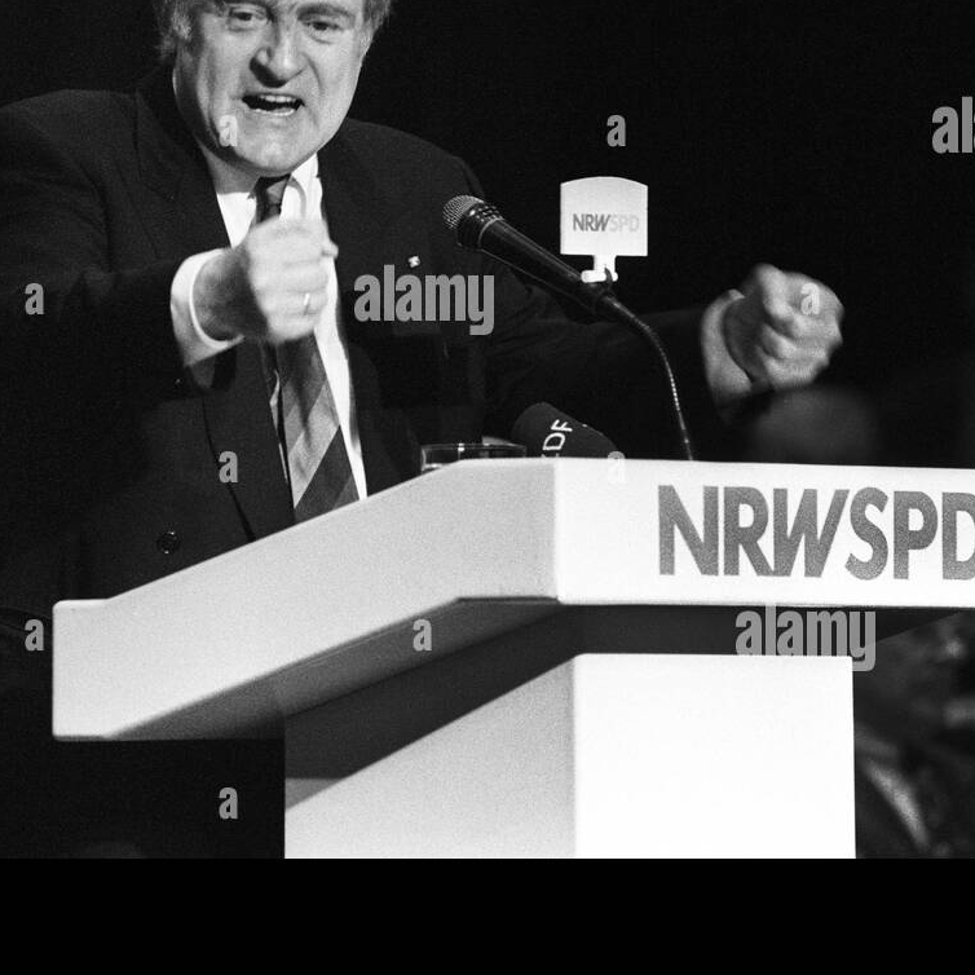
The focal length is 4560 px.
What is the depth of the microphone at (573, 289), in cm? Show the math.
Edges: (444, 205), (692, 443)
Physical span across the view: about 39.1 cm
Span in the image = sqrt((692 - 444)^2 + (443 - 205)^2) = 344 px
Distance from the camera = focal length * physical span / span in the image = 4560 * 39.1 / 344 = 518.3 cm
